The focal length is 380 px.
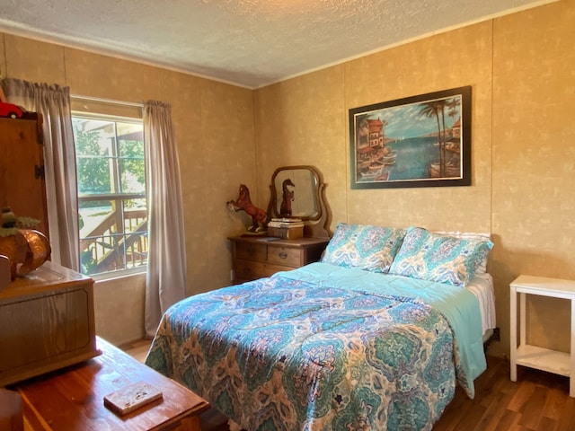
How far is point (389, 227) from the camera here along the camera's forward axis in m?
3.24

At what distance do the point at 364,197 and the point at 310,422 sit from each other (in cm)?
234

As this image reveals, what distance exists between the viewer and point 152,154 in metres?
3.35

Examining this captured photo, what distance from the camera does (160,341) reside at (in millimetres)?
2207

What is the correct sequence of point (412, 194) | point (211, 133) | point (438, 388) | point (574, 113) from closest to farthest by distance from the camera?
1. point (438, 388)
2. point (574, 113)
3. point (412, 194)
4. point (211, 133)

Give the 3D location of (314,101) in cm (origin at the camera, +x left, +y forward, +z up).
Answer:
(-26, 377, 113)

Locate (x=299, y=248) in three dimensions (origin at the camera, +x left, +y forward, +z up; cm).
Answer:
(-11, 335, -29)

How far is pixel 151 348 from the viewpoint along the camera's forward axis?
87.3 inches

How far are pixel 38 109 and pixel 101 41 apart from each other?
2.34ft

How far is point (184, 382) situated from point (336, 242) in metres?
1.66

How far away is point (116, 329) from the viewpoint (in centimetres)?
326

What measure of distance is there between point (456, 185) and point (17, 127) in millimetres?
2894

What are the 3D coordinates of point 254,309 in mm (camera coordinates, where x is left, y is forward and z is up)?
(180, 2107, -517)

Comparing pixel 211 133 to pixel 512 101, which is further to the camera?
pixel 211 133

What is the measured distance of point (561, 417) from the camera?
207cm

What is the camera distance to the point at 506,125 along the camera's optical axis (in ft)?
8.80

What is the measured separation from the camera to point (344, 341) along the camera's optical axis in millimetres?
1627

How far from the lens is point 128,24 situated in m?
2.63

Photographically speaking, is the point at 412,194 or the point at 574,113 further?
the point at 412,194

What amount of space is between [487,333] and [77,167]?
10.9 feet

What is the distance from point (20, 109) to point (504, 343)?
138 inches

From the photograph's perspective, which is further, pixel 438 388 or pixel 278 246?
pixel 278 246

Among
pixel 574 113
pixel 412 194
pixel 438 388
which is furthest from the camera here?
pixel 412 194
